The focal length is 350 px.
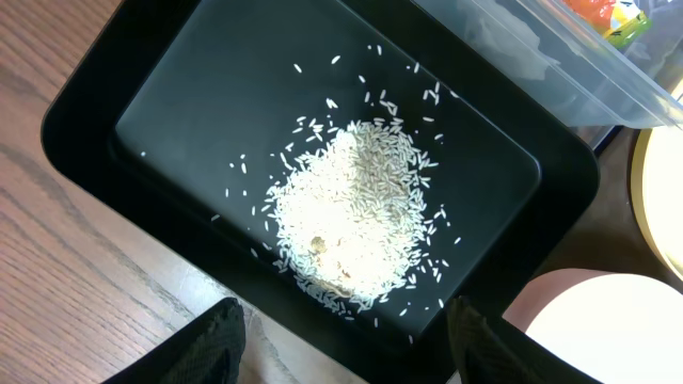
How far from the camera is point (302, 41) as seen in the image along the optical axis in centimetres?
21.9

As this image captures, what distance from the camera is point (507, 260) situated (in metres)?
0.224

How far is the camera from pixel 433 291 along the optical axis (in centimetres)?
24.1

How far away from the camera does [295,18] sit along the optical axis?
0.715ft

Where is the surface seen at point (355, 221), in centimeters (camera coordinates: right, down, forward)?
(0.7, 1.9, 22.7)

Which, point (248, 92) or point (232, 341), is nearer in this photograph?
point (232, 341)

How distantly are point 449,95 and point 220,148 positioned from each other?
0.153 m

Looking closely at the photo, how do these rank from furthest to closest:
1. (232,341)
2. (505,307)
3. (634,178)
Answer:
(634,178)
(505,307)
(232,341)

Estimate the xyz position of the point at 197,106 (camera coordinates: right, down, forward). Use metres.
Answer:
(-0.094, -0.055, 0.221)

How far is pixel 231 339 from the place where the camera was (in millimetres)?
86

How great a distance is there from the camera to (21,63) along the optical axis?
0.217 meters

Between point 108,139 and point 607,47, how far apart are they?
10.53 inches

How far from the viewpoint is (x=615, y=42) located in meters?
0.211

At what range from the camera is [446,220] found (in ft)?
0.771

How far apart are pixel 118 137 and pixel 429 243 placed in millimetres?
216

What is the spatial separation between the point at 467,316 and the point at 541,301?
0.514 ft

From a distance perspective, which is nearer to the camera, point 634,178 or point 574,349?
point 574,349

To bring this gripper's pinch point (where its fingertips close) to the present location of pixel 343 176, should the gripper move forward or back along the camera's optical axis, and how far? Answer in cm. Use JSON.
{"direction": "forward", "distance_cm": 13.1}

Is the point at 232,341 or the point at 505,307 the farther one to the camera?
the point at 505,307

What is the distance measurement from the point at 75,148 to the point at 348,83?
0.545 feet

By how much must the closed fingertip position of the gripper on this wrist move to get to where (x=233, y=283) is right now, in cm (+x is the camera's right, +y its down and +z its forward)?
(-6.3, 1.8, 10.3)

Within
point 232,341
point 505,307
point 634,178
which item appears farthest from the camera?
point 634,178

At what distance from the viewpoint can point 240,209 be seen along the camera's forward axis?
22.9 cm

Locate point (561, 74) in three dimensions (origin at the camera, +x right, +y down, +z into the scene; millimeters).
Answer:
(104, -57, 164)

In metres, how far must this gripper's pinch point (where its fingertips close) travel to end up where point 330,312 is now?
0.150

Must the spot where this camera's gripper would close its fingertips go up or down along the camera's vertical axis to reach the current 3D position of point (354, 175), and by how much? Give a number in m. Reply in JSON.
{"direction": "up", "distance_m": 0.045}
